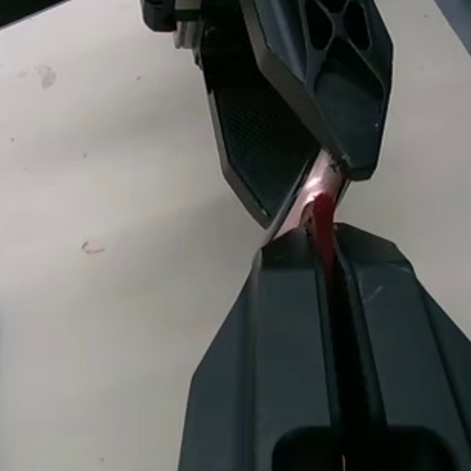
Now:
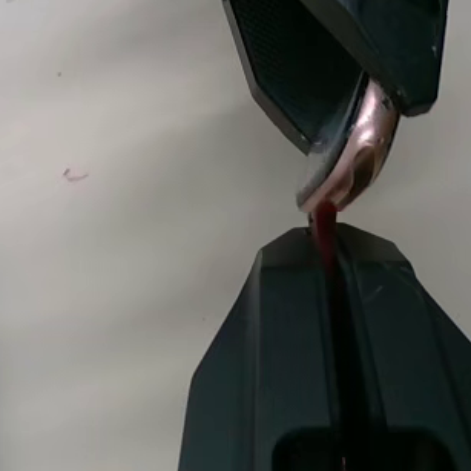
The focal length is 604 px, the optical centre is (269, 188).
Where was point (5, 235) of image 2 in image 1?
[20, 299]
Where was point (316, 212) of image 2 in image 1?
on the gripper
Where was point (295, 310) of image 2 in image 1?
on the gripper
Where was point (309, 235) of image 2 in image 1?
on the gripper
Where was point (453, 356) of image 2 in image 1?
on the gripper
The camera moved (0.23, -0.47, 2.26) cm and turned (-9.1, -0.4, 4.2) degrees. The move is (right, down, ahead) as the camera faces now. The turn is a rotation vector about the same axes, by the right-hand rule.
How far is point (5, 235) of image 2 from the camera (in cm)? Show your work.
Match in image 1: (20, 299)
Lens distortion: small
Without the rotation = (20, 299) rotated by (9.1, 0.4, -4.2) degrees = (35, 219)
Disparity in x = 35 - 5 = 30 px
Pixels from centre = 35 - 269 = -234 px
Depth = (focal length · move right - pixels from centre · move ahead) / disparity = (604 · 0.23 - (-234) · 2.26) / 30 = (138.92 - (-528.84)) / 30 = 667.76 / 30 = 22.3 cm
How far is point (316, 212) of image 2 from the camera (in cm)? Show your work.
Match in image 1: it moves with the camera, so can't triangulate
Depth ≈ 9.2 cm
